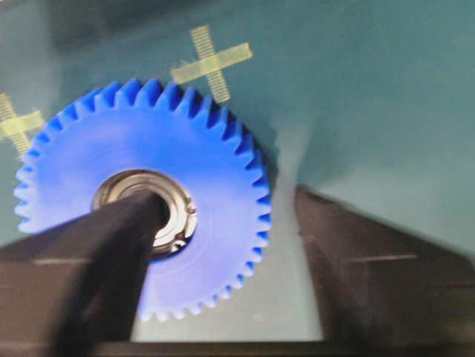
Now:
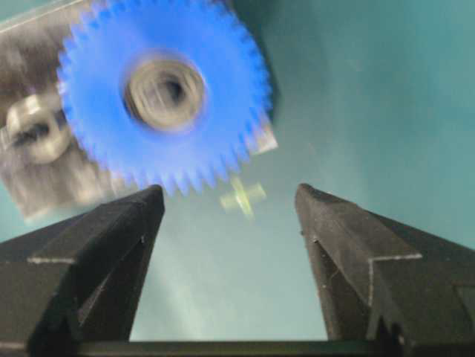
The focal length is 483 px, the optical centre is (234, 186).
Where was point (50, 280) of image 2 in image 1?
on the gripper
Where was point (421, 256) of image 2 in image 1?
on the gripper
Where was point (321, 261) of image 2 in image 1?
on the gripper
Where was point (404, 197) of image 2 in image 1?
out of view
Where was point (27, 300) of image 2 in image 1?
on the gripper
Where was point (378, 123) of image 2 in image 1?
out of view
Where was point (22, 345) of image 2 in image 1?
on the gripper
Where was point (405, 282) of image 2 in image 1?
on the gripper
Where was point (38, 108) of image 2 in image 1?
out of view
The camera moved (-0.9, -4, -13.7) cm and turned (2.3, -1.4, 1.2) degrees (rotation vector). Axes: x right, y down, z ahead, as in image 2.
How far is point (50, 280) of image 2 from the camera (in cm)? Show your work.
In image 1: it moves with the camera, so can't triangulate
Depth by eye ≈ 8.3 cm
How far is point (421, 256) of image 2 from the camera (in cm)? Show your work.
In image 1: it moves with the camera, so can't triangulate
Depth by eye ≈ 9.2 cm
